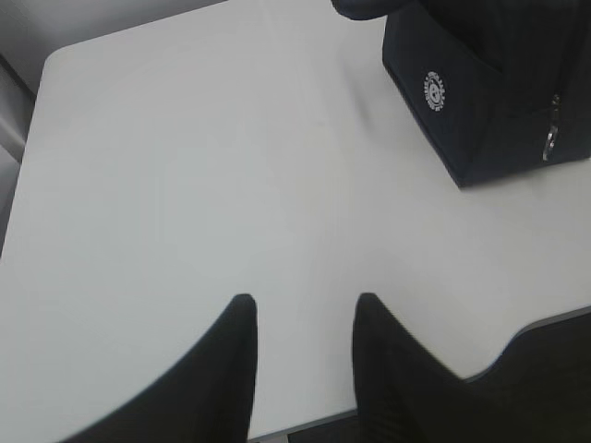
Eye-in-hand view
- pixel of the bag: x=489, y=83
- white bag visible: No
